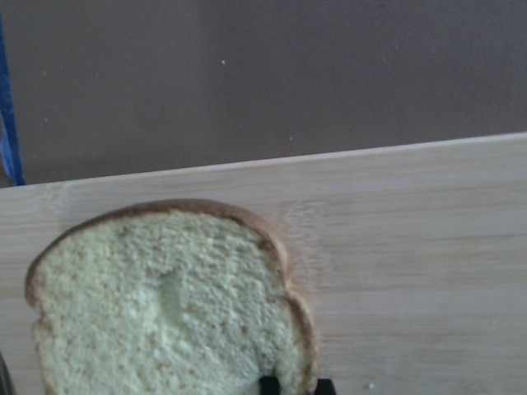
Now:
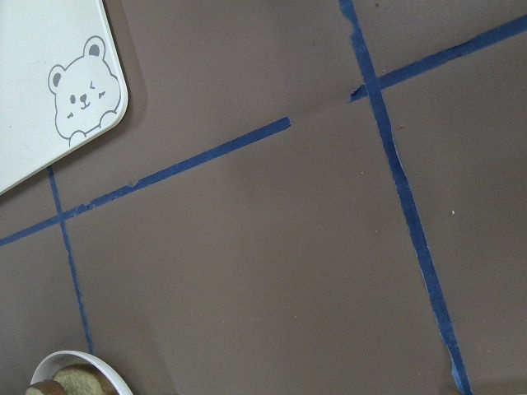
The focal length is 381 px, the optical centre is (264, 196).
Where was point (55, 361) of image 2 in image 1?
out of view
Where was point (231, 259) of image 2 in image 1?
out of view
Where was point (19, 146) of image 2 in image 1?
out of view
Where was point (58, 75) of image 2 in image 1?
out of view
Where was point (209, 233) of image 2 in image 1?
out of view
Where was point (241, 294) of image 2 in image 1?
out of view
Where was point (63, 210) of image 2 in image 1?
out of view
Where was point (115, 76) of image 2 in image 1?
out of view
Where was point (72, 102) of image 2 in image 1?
out of view
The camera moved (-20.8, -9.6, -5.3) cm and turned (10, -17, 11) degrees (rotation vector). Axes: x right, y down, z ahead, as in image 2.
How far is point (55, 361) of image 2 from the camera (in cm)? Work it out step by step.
Match in image 1: out of view, so can't triangulate
Estimated depth ~ 45.7 cm
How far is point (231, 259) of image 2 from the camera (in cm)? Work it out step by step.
Match in image 1: out of view, so can't triangulate
Estimated depth ~ 36.1 cm
